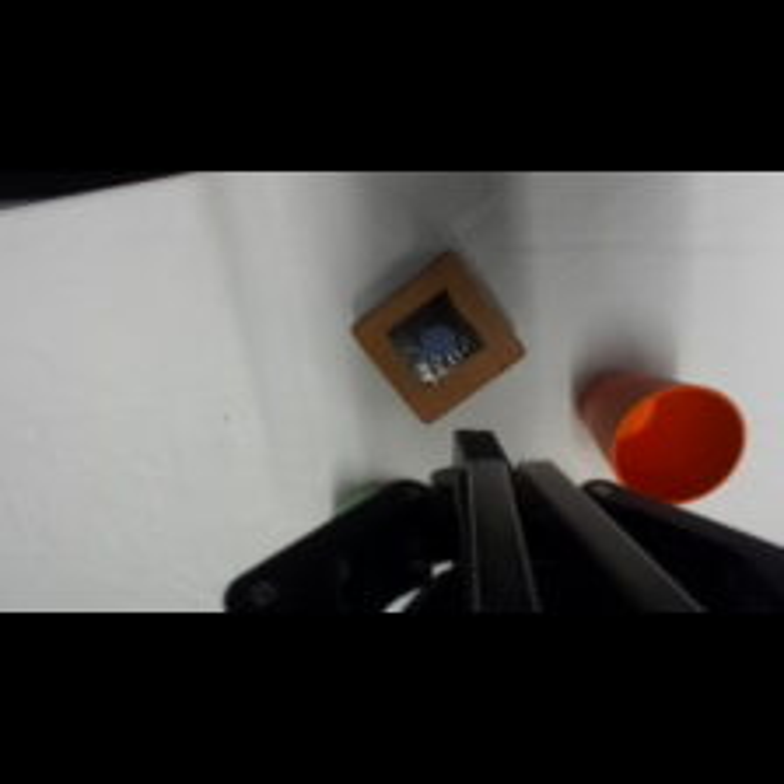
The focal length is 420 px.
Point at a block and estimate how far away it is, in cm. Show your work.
Position in the image: (439, 337)
Edge pixels: (391, 378), (490, 301)
Size in the image = √((490 - 391)² + (378 - 301)²) = 125 px
Real size ≈ 8.6 cm
Distance from the camera = focal length · real size / size in the image = 420 · 8.6 / 125 = 28.9 cm
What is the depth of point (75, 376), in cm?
34.6
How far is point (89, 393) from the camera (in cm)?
35.0
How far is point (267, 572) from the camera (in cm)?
8.8
